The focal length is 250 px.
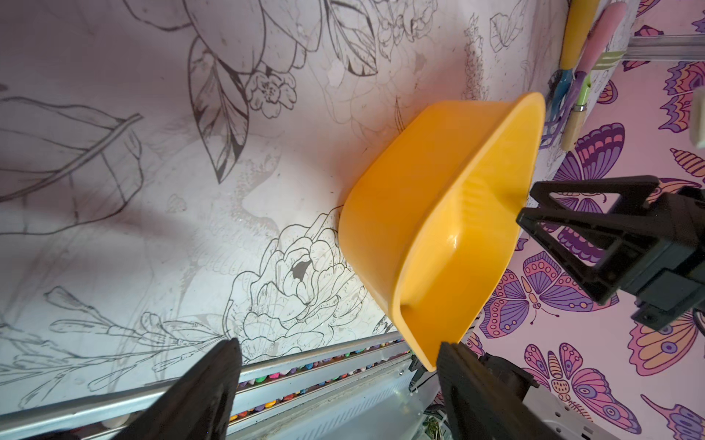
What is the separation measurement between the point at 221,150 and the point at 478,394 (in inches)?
4.99

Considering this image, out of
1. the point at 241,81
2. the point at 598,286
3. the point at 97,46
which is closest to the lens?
the point at 97,46

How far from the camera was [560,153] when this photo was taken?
52.4 cm

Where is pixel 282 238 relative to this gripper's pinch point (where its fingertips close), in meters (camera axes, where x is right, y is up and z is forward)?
(-0.035, 0.038, 0.054)

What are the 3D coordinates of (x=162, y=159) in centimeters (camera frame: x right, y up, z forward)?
(-7.1, 2.1, 9.8)

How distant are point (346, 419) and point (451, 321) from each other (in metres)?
0.19

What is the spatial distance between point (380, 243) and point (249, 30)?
4.21 inches

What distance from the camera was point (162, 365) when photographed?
132 millimetres

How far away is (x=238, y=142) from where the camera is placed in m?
0.11

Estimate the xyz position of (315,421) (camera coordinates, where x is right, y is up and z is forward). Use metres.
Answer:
(-0.028, -0.211, 0.271)

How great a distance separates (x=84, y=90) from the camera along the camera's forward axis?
0.08 m

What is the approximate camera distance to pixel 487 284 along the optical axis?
28.2 cm

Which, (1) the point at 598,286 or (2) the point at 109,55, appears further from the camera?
(1) the point at 598,286

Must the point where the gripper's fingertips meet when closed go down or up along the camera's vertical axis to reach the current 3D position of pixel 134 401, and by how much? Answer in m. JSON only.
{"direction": "down", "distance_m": 0.041}

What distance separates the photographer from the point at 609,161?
59.3 cm

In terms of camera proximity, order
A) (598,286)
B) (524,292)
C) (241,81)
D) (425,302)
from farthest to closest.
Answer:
(524,292) → (425,302) → (598,286) → (241,81)

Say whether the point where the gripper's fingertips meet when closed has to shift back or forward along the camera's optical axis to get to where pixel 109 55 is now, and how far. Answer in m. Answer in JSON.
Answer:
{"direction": "back", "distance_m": 0.017}

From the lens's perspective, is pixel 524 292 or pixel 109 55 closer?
pixel 109 55

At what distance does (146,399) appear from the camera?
13.3 cm

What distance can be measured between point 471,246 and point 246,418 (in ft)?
0.91

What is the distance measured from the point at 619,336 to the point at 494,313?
22.8cm

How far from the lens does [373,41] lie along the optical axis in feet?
0.45

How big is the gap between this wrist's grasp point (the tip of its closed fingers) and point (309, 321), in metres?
0.11

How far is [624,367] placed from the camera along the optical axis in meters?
0.51

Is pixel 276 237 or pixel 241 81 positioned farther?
pixel 276 237

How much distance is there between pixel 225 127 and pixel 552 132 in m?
0.53

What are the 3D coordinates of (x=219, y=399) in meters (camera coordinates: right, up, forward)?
(-0.042, -0.060, 0.086)
